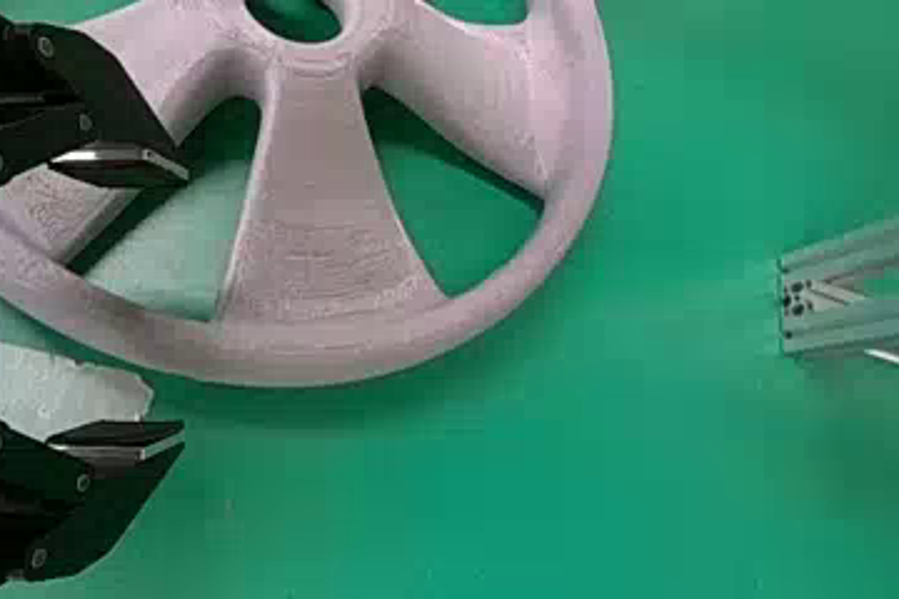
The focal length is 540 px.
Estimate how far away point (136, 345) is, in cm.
16.4
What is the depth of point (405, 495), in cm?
21.9
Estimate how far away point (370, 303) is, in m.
0.21
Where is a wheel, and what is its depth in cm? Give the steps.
Pixel: (335, 313)
Opposite edges: (289, 43), (289, 385)
Apparent size = 385 − 43 = 342 px
Physical size ≈ 12.3 cm
Depth = focal length × physical size ÷ apparent size = 540 × 12.3 ÷ 342 = 19.4 cm
